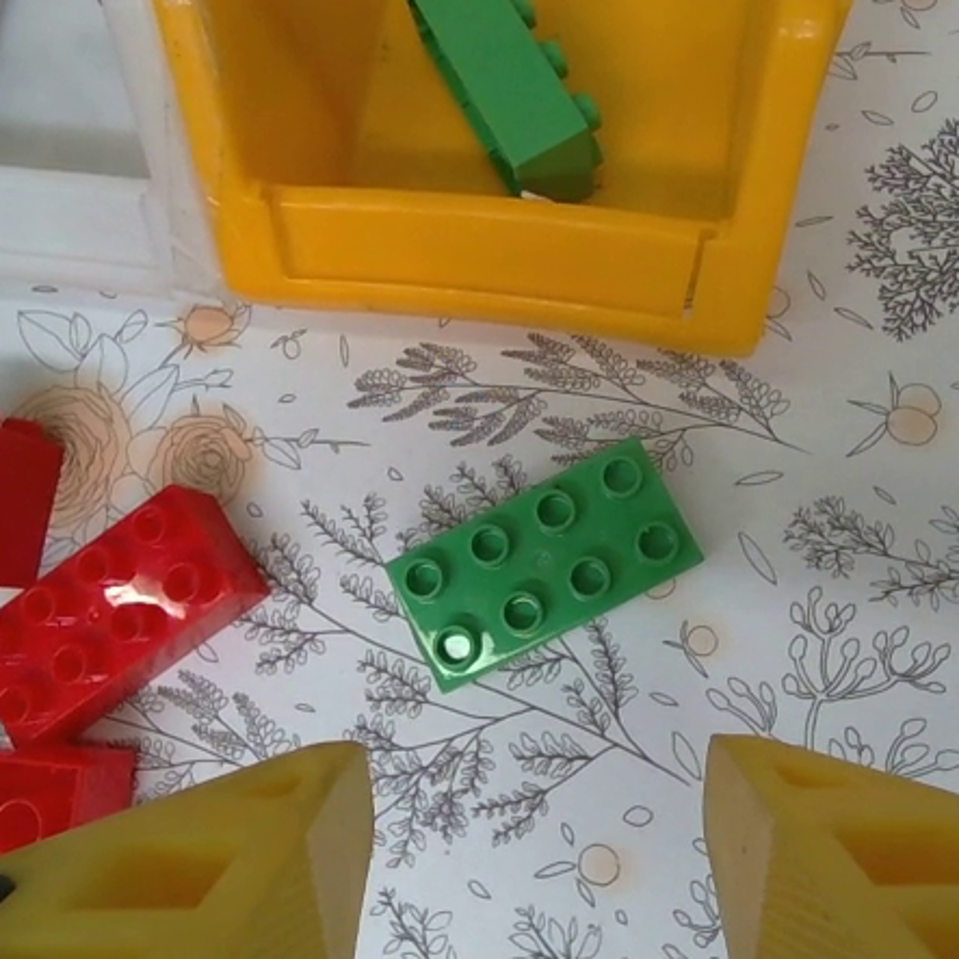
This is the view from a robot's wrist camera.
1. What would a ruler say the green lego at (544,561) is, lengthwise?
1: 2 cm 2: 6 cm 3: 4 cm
2
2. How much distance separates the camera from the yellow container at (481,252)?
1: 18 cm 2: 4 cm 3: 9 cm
1
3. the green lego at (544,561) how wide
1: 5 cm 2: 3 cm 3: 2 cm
2
